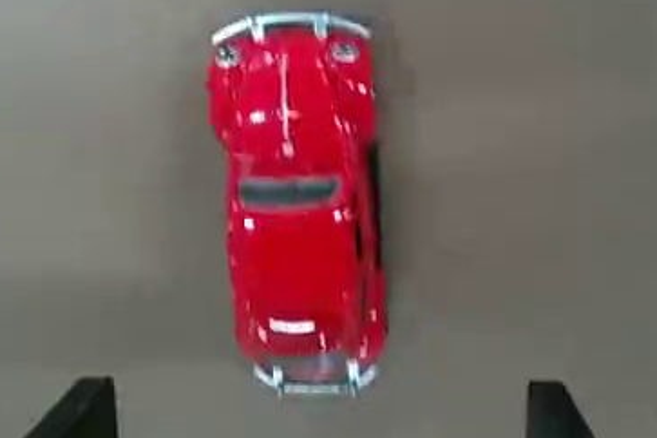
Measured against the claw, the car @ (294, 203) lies left.
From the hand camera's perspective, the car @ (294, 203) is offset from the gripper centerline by 37 millimetres up.
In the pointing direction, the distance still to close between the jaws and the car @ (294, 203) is 30 millimetres.
